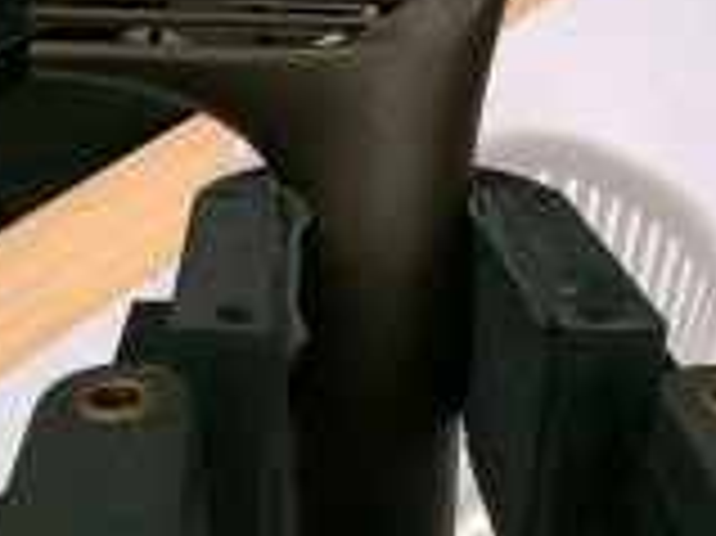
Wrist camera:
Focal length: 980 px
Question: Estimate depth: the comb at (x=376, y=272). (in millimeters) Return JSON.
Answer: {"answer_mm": 98}

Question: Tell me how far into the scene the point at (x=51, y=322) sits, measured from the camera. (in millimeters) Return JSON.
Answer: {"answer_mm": 391}

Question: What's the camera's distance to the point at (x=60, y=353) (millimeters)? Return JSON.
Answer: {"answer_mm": 351}

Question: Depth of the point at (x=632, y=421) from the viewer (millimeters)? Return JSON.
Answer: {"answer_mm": 80}

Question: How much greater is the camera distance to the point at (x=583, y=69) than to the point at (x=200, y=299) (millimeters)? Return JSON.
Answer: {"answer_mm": 382}

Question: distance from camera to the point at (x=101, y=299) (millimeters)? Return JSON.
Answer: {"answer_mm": 400}

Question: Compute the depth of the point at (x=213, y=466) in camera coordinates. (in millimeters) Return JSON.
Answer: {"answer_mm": 79}

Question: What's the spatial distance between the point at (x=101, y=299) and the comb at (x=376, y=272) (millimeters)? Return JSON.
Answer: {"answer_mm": 321}

